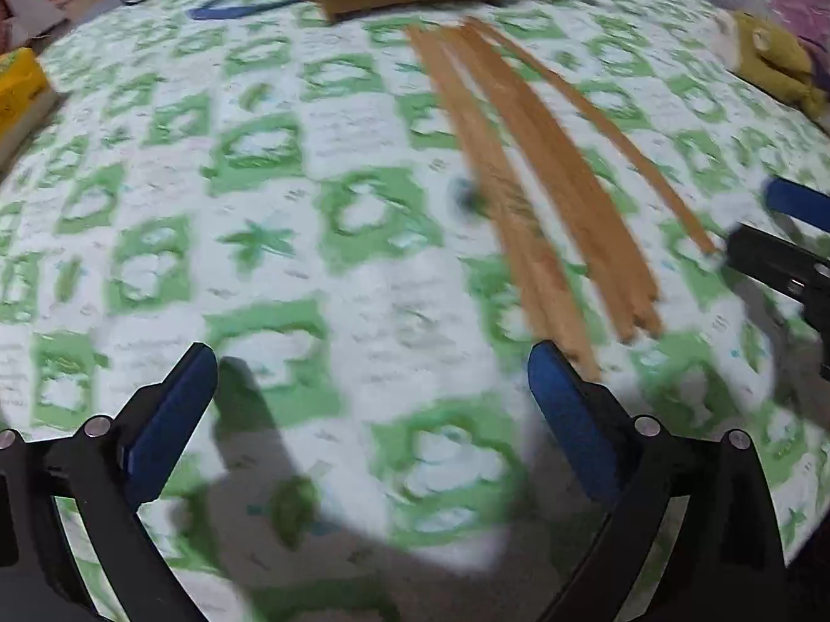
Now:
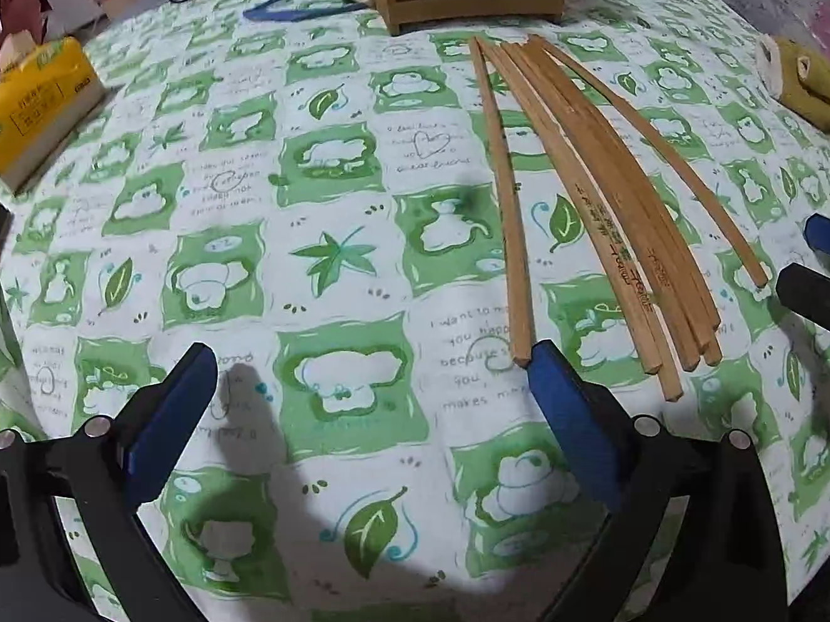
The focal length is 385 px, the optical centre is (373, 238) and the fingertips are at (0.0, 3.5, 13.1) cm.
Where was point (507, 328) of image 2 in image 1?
[422, 303]
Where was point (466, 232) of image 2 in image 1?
[384, 211]
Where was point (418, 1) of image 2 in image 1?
out of view
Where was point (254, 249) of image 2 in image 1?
[183, 239]
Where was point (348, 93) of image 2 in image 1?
[278, 85]
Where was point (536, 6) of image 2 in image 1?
out of view
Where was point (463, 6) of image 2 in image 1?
out of view
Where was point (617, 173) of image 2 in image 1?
[545, 146]
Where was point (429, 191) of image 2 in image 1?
[348, 174]
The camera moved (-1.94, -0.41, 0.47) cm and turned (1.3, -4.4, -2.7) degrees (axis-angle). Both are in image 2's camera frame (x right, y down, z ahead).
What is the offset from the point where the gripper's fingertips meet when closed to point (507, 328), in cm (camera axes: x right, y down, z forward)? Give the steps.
In image 1: (422, 303)
Lens distortion: too large to triangulate
Depth by eye ≈ 11.8 cm
Right of the camera ≈ 4.4 cm
Down from the camera ≈ 2.9 cm
Offset = (right, down, depth) − fingertips = (4.4, 2.9, 11.8) − (0.0, 3.5, 13.1) = (4.4, -0.6, -1.3) cm
Between the fingers? maybe
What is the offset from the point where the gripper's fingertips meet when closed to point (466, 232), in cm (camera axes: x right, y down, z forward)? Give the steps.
In image 1: (384, 211)
Lens distortion: small
Without the rotation = (384, 211) rotated by (-1.3, 4.4, 2.7) degrees = (415, 221)
Disparity in x = 415 − 466 = -51 px
Pixels from centre = 415 − 373 = 42 px
Depth = (focal length × move right − pixels from centre × move ahead) ÷ disparity = (385 × (-1.94) − 42 × 0.47) ÷ (-51) = (-746.9 − 19.74) ÷ (-51) = -766.64 ÷ (-51) = 15.0 cm
Right of the camera = (x − centre x) × depth ÷ focal length = (466 − 373) × 15.0 ÷ 385 = 3.6 cm
Down from the camera = (y − centre y) × depth ÷ focal length = (232 − 238) × 15.0 ÷ 385 = -0.2 cm
Offset = (right, down, depth) − fingertips = (3.6, -0.2, 15.0) − (0.0, 3.5, 13.1) = (3.6, -3.7, 1.9) cm
Between the fingers? no
